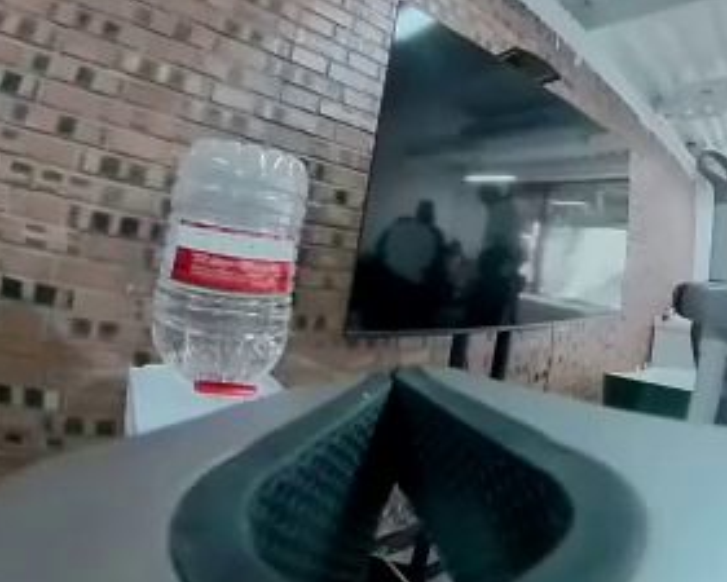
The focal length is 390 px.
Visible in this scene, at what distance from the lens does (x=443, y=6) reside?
1260 millimetres

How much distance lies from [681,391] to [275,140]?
7.155 ft

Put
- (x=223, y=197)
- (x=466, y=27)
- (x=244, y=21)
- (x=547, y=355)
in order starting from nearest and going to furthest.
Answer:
1. (x=223, y=197)
2. (x=244, y=21)
3. (x=466, y=27)
4. (x=547, y=355)

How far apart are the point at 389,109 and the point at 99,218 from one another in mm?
711

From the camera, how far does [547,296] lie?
3.816 ft

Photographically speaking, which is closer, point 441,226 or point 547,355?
point 441,226

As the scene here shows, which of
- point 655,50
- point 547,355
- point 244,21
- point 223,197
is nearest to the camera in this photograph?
point 223,197

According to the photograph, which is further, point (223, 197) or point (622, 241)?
point (622, 241)

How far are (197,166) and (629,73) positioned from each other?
3995 mm

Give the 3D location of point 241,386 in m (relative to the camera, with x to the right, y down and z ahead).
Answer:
(-0.216, 0.176, 0.716)

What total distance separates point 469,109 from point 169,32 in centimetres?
79.6

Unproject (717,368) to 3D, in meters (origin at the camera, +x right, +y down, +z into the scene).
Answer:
(0.226, 0.067, 0.206)

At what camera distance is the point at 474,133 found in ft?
2.868

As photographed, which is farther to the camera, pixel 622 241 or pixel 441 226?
pixel 622 241

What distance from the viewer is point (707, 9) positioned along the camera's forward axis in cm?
166.9

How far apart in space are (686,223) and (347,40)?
16.859 ft

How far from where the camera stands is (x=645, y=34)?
7.160 ft

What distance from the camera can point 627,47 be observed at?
95.44 inches

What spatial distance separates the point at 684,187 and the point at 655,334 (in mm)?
2087

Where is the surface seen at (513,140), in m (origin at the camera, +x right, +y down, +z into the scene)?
(0.413, -0.398, 0.963)

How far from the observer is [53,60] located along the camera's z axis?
674 mm

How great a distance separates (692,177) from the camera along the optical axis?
4186 millimetres

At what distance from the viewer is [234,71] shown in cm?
90.9
